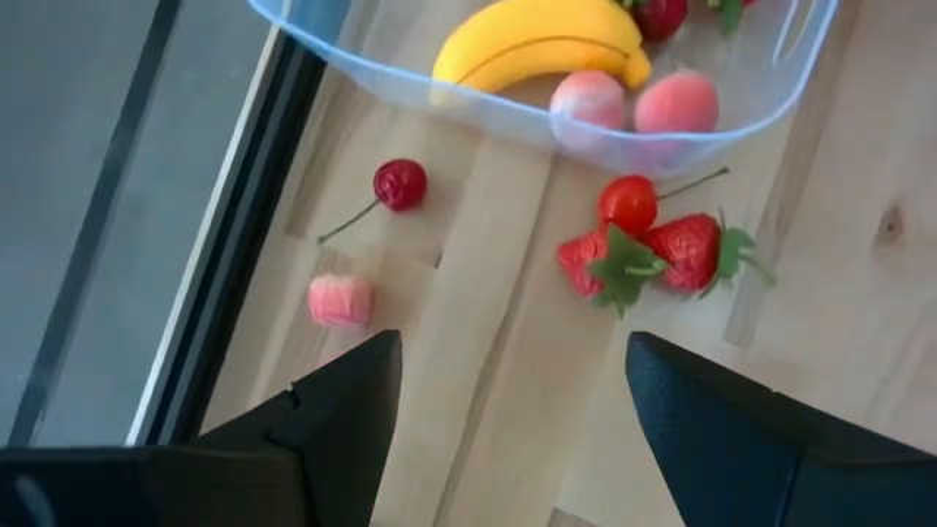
If the arm picks up the red cherry at (401, 182) and sets it down on the strawberry at (704, 248), is its sideways motion in the image rightward?
yes

Which side edge of the image does the curved yellow banana manage to be nearer to than the strawberry at (704, 248), left or right?
left

If the image is covered over from the top downward, is the curved yellow banana hidden before the strawberry at (704, 248)?
yes

